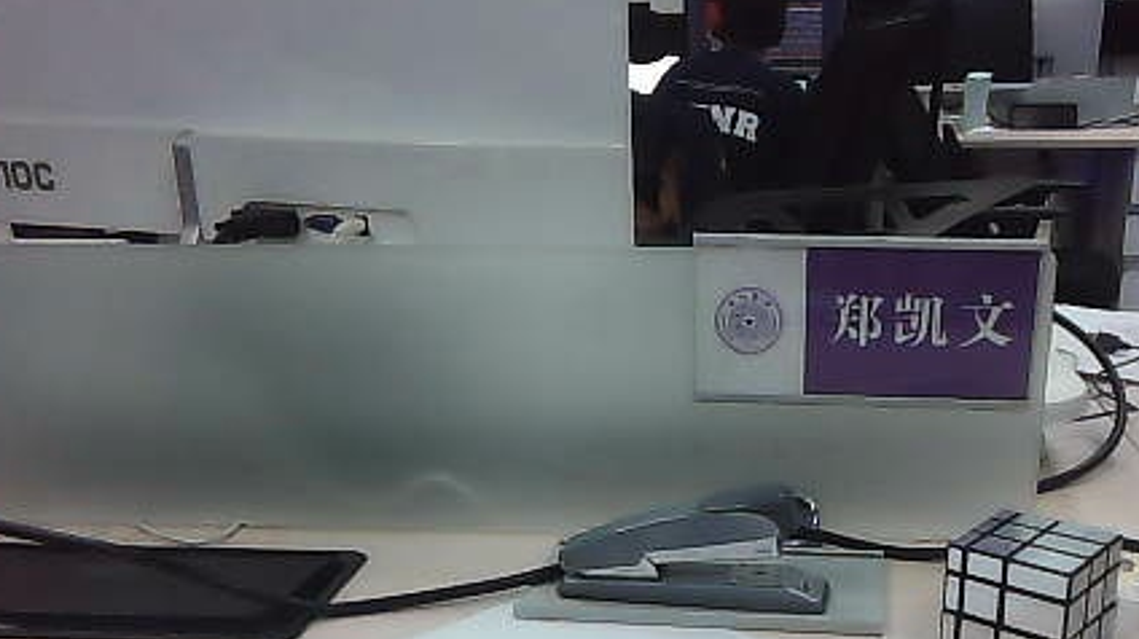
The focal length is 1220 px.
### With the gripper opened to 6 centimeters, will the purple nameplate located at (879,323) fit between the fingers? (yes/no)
No

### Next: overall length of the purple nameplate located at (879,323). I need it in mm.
187 millimeters

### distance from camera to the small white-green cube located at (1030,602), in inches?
20.4 inches

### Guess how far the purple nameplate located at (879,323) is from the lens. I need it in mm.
643 millimeters

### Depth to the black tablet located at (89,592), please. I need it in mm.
621 millimeters

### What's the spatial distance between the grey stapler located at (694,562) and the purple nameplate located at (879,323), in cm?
16.2 centimeters

